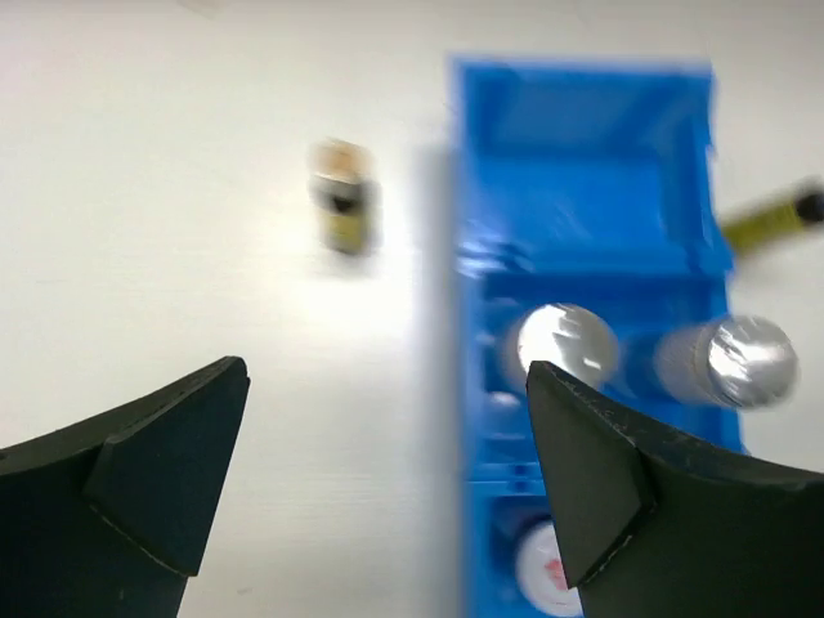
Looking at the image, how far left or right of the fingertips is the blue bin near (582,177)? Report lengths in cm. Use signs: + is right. +17.1
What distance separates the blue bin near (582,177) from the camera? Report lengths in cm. 47.0
